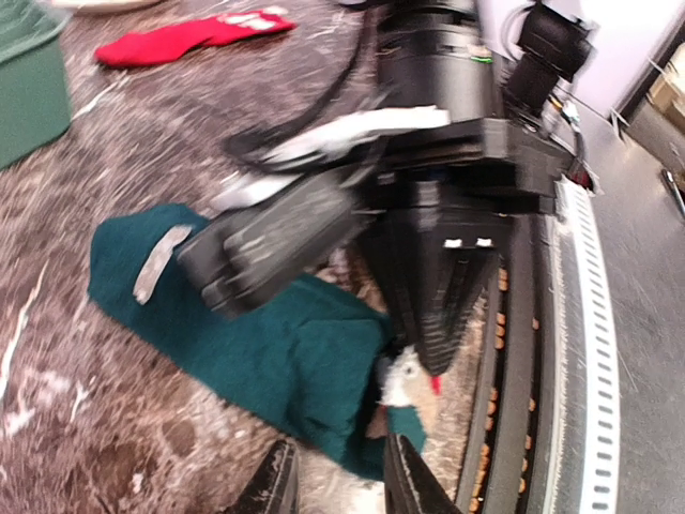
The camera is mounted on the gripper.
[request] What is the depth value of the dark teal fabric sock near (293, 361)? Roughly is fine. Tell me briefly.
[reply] That's 6 in.
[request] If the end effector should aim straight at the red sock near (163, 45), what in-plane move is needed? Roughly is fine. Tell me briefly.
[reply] Move 7 in to the left and 6 in up.
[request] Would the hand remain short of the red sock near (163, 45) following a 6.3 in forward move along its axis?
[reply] yes
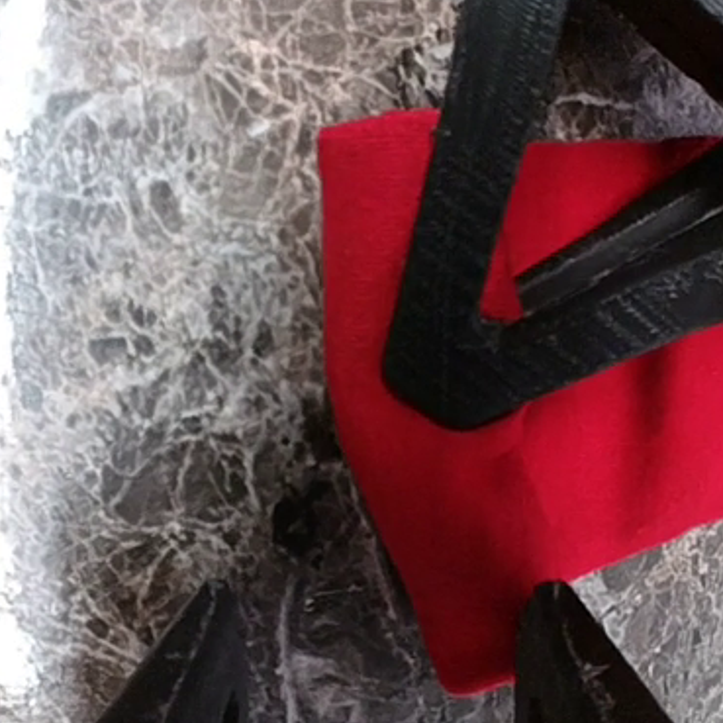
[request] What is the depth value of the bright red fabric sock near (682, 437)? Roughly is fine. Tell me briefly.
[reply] That's 5 in.
